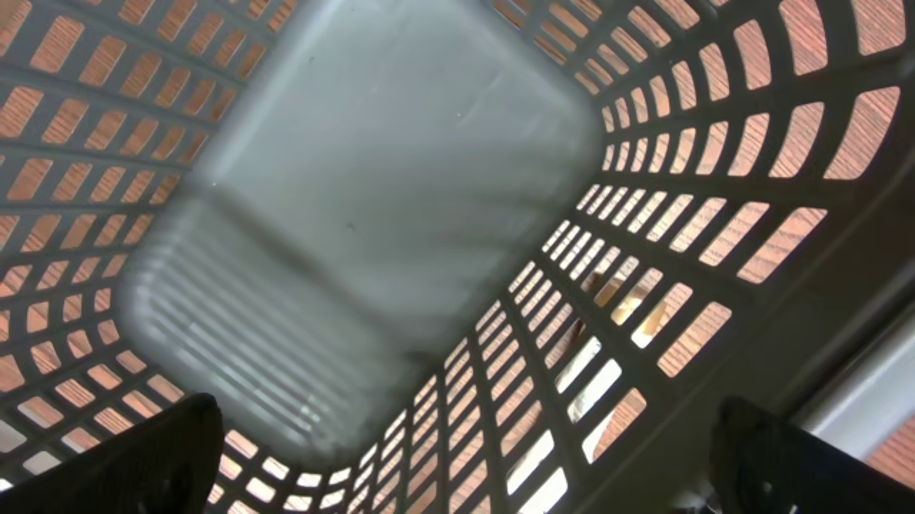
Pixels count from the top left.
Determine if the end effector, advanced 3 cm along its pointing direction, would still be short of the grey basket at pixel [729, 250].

Yes.

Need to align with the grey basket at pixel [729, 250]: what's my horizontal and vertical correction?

9.1 cm to the right, then 0.7 cm up.

